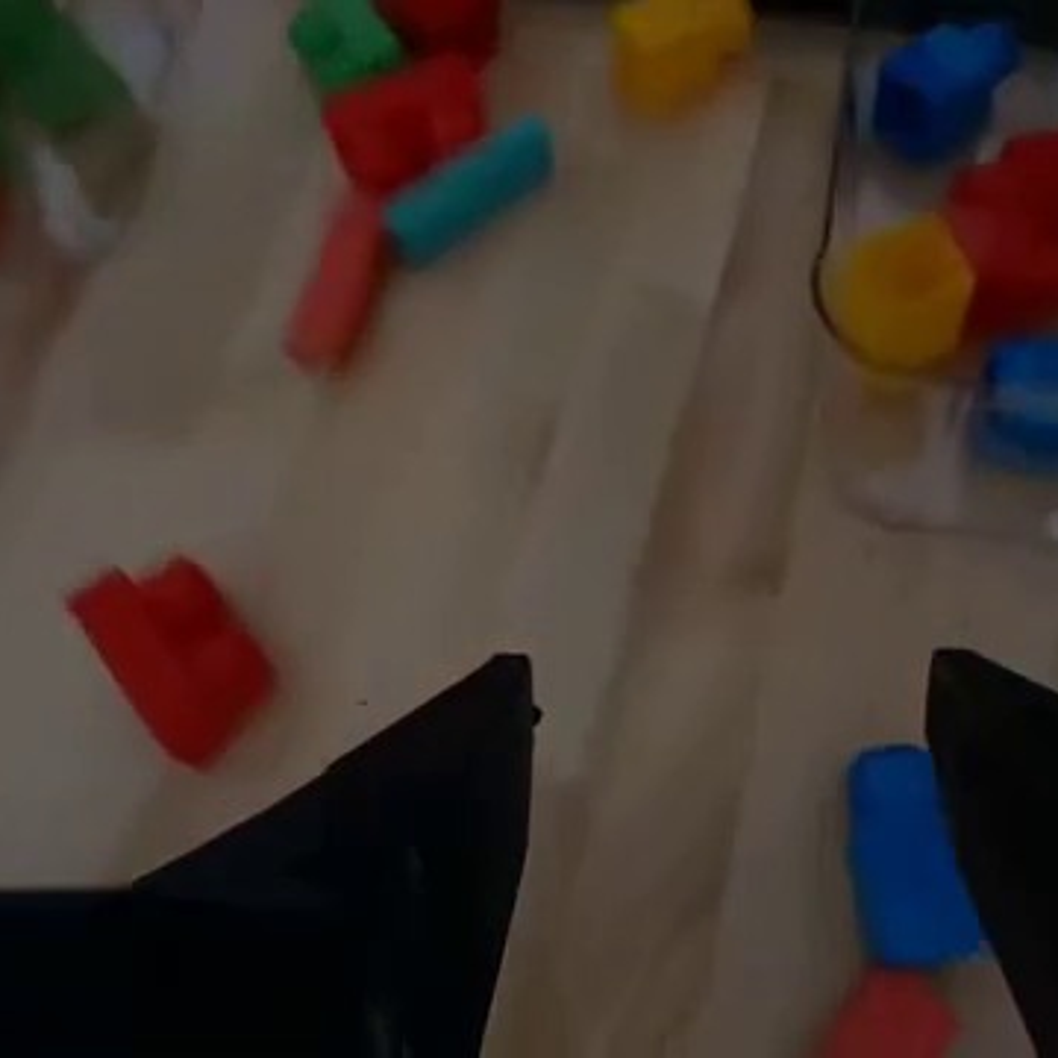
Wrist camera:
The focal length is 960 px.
- Find the true width of the red stub.
(1) 1.9 centimeters
(2) 4.1 centimeters
- 2
- How far from the red stub at (174, 653) is the blue block at (903, 853)?
(1) 3.0 centimeters
(2) 22.9 centimeters
(3) 6.0 centimeters
(4) 11.7 centimeters
- 2
- Need depth of the blue block from the camera.
(1) 40.5 centimeters
(2) 26.0 centimeters
- 2
- How far does the red stub extend at its longest?
(1) 6.5 centimeters
(2) 4.1 centimeters
(3) 10.1 centimeters
- 1
